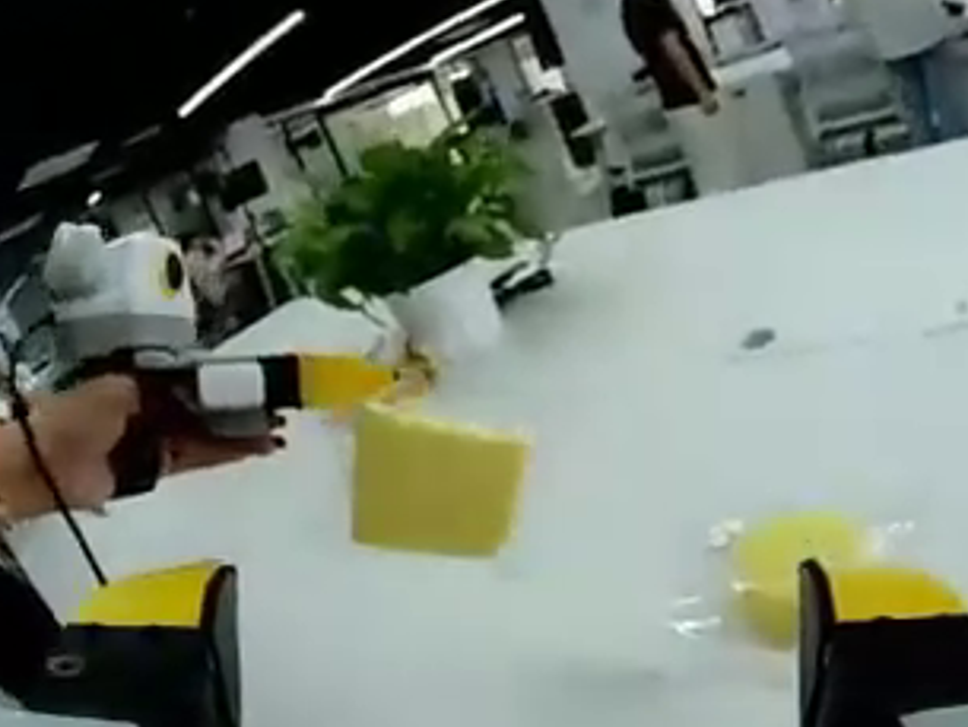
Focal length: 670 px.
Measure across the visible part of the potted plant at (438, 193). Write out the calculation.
Real span ≈ 25.8 cm
Opposite edges: (385, 298), (469, 134)
Span in the image = √((469 − 385)² + (298 − 134)²) = 184 px
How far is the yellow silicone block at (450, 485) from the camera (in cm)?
32.9
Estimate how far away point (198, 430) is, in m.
0.33
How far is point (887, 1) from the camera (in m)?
2.25
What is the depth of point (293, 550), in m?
0.62
